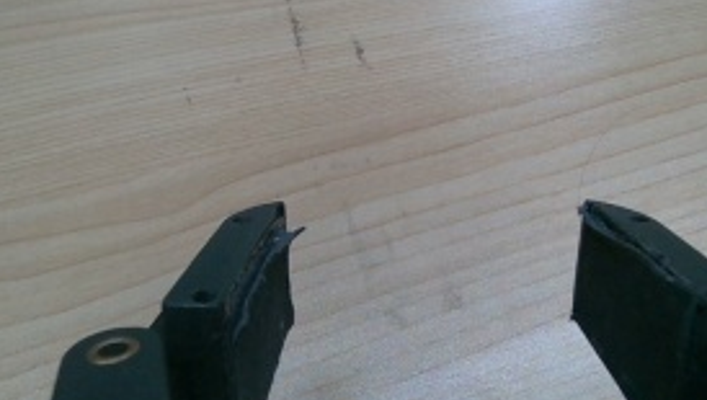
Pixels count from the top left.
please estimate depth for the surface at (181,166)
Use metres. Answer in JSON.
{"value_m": 0.185}
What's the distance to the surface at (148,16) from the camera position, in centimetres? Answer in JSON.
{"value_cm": 22.5}
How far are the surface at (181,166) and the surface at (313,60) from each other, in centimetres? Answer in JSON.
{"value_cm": 6.2}
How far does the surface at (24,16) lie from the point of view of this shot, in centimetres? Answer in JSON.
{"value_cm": 22.9}
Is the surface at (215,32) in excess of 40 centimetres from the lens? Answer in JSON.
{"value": false}
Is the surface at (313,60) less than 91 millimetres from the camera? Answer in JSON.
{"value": false}
